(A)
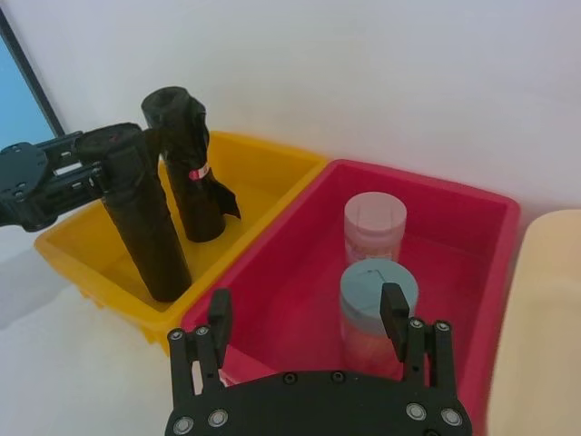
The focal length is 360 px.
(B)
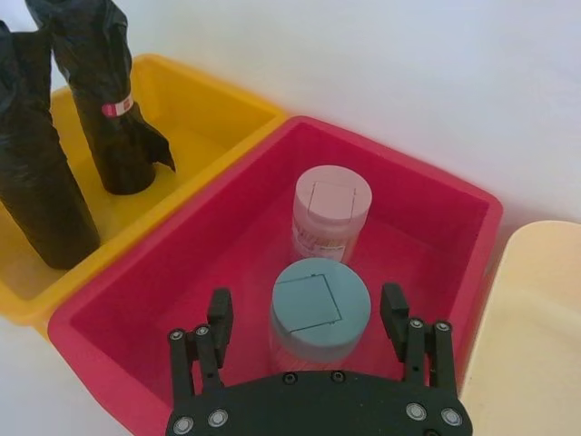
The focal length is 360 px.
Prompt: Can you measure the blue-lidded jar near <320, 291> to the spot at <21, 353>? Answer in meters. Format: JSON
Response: {"value_m": 0.202}

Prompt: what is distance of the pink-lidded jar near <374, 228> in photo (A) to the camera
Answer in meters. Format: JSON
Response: {"value_m": 0.276}

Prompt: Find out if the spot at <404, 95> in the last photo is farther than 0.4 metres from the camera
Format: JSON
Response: {"value": false}

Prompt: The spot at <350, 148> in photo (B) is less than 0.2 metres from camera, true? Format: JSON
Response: {"value": false}

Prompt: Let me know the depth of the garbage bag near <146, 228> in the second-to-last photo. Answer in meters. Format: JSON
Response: {"value_m": 0.283}

